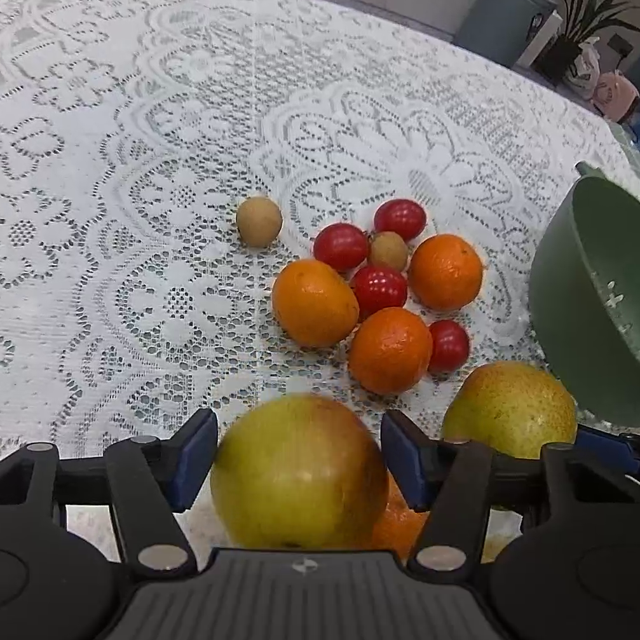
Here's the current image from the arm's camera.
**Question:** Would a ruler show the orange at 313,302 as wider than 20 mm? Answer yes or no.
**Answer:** Yes.

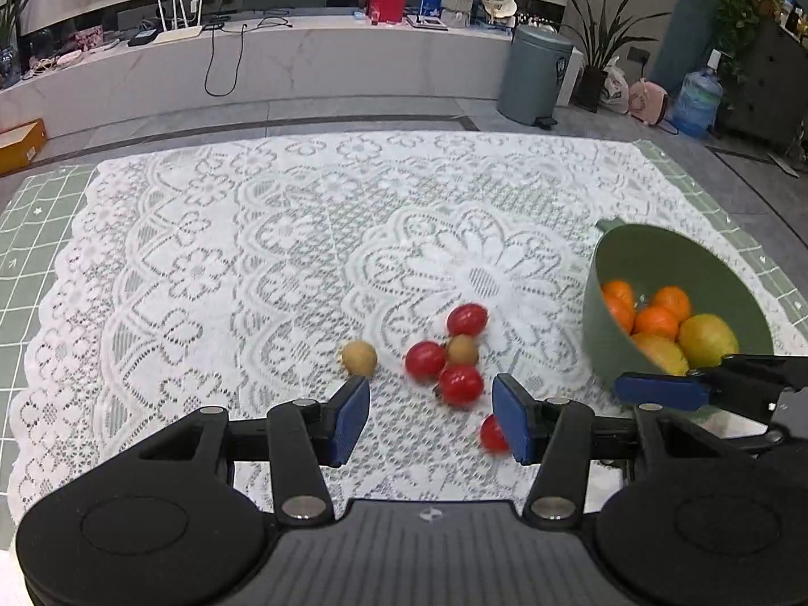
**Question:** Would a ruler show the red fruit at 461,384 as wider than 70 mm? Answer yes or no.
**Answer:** No.

